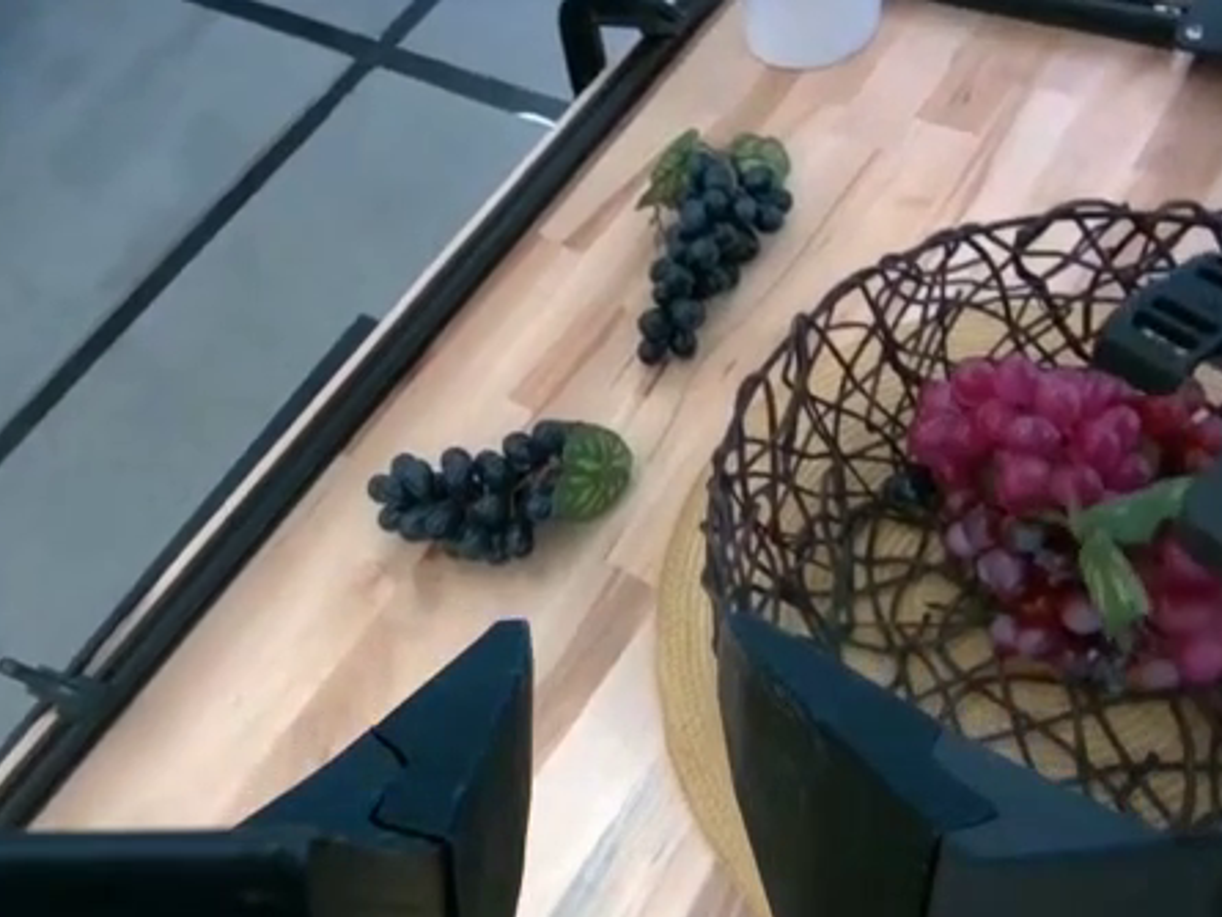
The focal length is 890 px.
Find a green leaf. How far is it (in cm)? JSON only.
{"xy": [597, 454], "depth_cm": 47.7}
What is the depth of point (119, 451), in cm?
179.5
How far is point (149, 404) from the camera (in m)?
1.83
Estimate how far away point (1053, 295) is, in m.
0.42
